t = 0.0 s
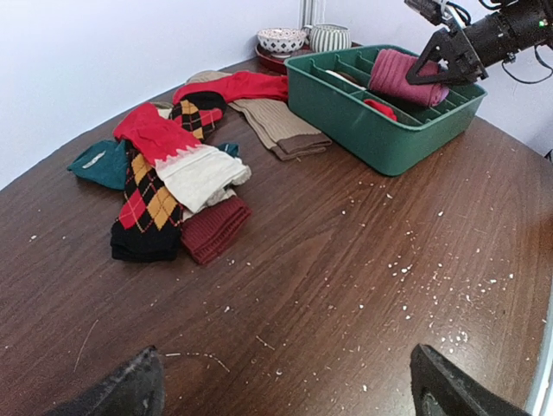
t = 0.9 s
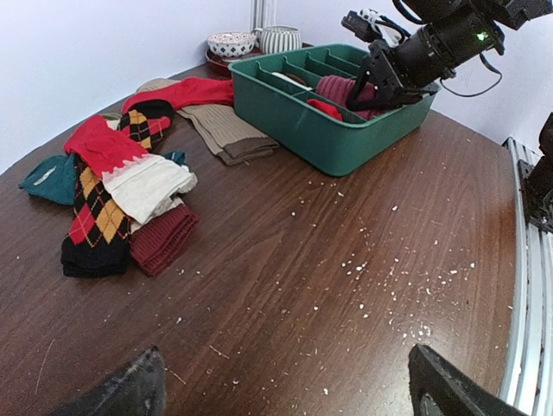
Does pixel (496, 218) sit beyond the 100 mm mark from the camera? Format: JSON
{"result": true}

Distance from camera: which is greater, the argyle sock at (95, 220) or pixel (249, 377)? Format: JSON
{"result": "argyle sock at (95, 220)"}

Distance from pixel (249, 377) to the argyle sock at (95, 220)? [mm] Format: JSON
{"result_mm": 216}

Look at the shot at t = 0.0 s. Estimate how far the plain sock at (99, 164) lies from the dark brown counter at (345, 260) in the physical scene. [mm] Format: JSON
{"result_mm": 335}

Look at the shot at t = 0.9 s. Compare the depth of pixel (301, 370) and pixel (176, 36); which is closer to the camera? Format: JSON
{"result": "pixel (301, 370)"}

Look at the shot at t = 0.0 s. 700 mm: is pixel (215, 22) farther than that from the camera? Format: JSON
{"result": false}

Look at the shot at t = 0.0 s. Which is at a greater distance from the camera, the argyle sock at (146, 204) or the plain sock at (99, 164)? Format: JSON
{"result": "plain sock"}

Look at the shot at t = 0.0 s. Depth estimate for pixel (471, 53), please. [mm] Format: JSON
{"result_mm": 237}

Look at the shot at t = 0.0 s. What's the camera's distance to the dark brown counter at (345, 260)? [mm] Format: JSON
{"result_mm": 272}

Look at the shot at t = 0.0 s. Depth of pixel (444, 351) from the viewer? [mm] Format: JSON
{"result_mm": 211}

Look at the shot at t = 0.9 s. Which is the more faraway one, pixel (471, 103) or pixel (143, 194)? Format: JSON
{"result": "pixel (471, 103)"}

